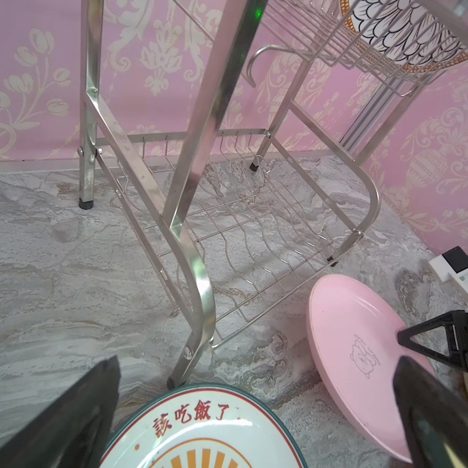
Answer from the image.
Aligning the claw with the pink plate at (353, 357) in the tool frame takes 12.1 cm to the right and 21.5 cm down.
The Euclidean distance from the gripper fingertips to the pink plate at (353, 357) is 30.0 cm.
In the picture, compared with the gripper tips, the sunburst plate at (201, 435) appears lower.
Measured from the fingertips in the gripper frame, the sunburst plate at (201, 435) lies 4.8 cm to the left, 19.7 cm down and 8.3 cm forward.
